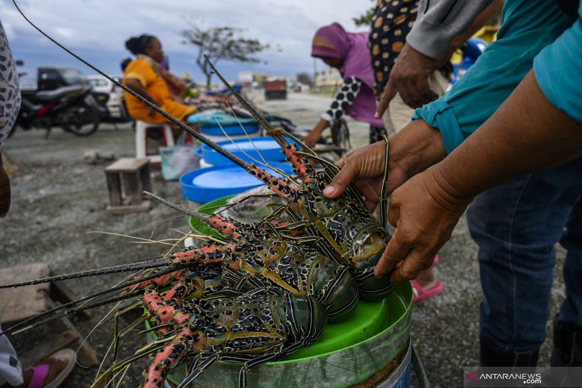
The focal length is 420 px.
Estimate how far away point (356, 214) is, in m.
0.919
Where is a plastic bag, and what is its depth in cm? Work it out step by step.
Pixel: (178, 160)
Edge pixels: (162, 172), (197, 146)
Apparent size = sqrt((197 - 162)^2 + (172 - 146)^2) = 44 px
Real size: about 27.9 cm
Distance = focal length * real size / apparent size = 420 * 27.9 / 44 = 266.3 cm
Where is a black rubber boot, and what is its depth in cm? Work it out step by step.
Pixel: (506, 356)
Edge pixels: (479, 352), (537, 360)
Apparent size = sqrt((537 - 479)^2 + (360 - 352)^2) = 59 px
Real size: about 16.0 cm
Distance = focal length * real size / apparent size = 420 * 16.0 / 59 = 113.9 cm
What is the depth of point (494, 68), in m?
0.872
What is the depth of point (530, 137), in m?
0.650
